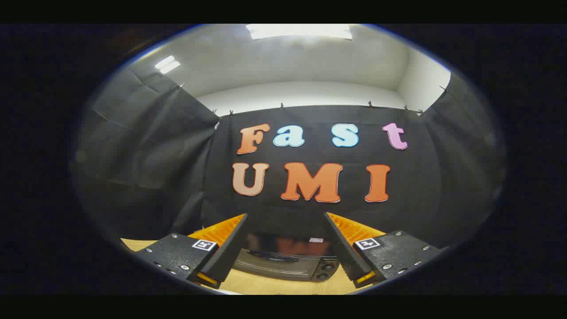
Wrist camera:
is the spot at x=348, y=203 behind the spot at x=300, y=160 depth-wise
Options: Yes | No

No

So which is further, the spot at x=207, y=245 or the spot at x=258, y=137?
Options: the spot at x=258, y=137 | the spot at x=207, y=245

the spot at x=258, y=137

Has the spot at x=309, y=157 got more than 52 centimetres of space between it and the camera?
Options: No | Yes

Yes

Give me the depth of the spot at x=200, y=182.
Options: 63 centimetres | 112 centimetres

112 centimetres

